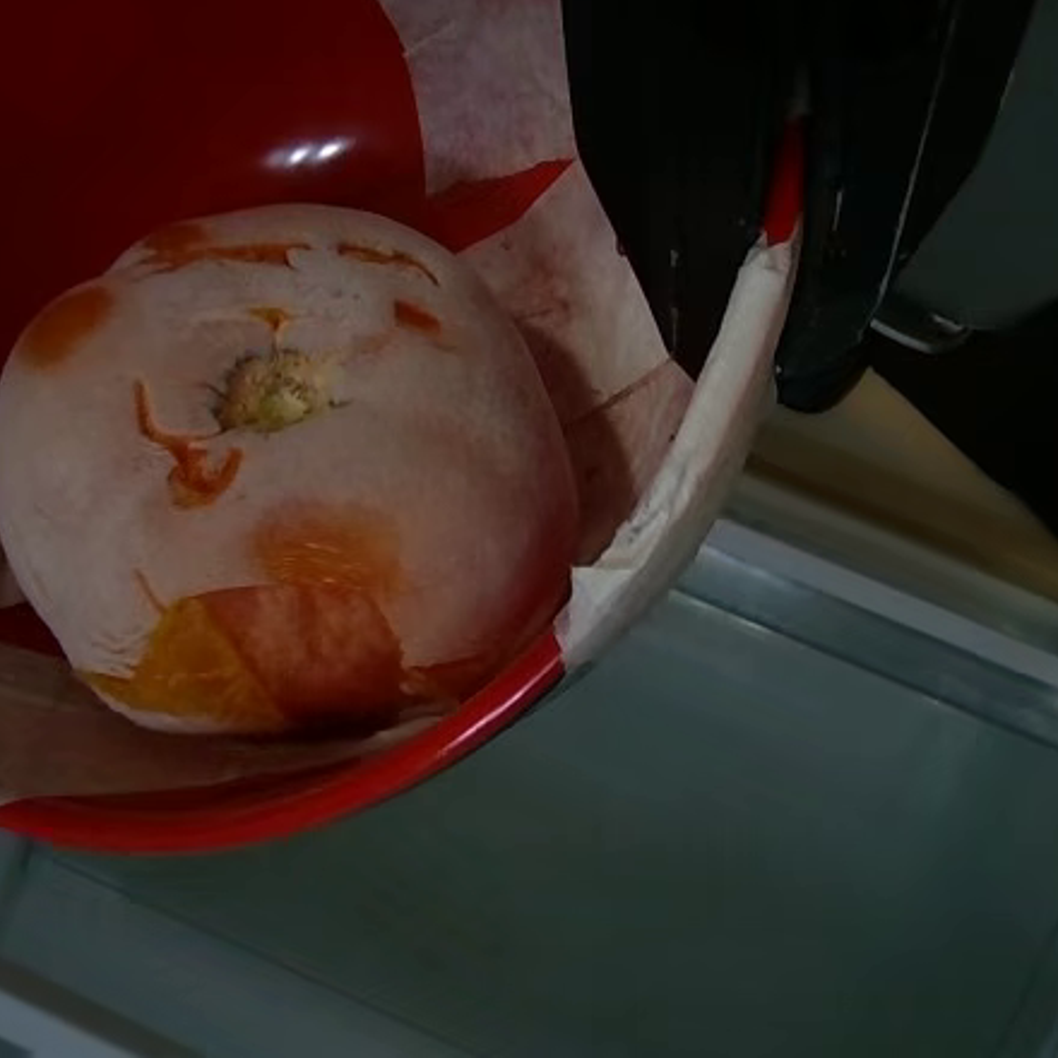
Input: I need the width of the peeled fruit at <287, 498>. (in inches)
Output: 2.4 in.
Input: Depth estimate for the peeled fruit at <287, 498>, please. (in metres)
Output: 0.099 m.
